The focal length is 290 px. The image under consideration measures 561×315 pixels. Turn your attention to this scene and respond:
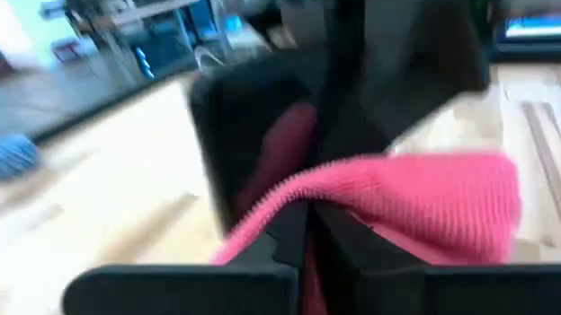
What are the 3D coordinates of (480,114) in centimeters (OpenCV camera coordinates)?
(22.8, -4.9, 32.7)

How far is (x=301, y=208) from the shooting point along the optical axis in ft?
0.29

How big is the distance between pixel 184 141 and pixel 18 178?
0.739 ft

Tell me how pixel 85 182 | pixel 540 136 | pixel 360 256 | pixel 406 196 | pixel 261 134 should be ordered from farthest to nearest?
1. pixel 85 182
2. pixel 540 136
3. pixel 261 134
4. pixel 406 196
5. pixel 360 256

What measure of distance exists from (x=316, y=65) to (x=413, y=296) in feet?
0.34

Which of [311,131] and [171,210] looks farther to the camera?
[171,210]

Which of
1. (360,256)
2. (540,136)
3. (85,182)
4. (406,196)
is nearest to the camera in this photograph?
(360,256)

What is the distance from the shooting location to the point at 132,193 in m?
0.32

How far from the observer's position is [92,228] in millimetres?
280

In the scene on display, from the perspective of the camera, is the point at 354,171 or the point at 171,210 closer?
the point at 354,171

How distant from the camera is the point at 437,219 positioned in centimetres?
9.9

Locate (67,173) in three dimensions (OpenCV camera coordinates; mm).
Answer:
(-280, 21, 382)

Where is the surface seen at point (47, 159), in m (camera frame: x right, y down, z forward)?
(-0.343, 0.003, 0.427)

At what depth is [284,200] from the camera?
9.3 cm

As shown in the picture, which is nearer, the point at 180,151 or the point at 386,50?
the point at 386,50

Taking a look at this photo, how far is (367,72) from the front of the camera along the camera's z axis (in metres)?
0.12

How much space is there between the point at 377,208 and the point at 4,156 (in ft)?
1.52

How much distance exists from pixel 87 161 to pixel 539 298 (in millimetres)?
471

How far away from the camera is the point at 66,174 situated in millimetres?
380

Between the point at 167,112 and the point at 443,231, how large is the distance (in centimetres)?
49.1

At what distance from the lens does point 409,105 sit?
0.13 meters

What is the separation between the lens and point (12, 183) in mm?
384
